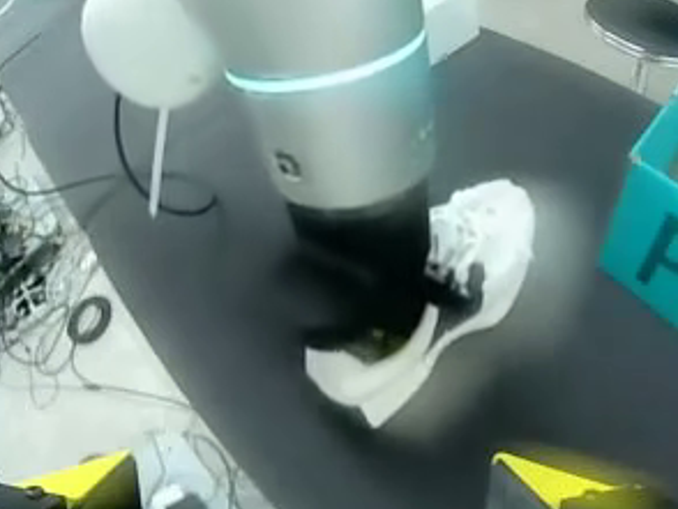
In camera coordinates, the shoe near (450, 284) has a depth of 32.8 centimetres.
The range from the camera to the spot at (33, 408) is 142.2 centimetres.
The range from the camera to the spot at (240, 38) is 18.0 centimetres.
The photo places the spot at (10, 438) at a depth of 137.3 centimetres.
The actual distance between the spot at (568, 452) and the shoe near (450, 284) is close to 20.4 centimetres.
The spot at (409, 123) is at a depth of 22.0 centimetres.
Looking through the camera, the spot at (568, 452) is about 37.1 centimetres away.
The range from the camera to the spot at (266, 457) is 43.2 centimetres.
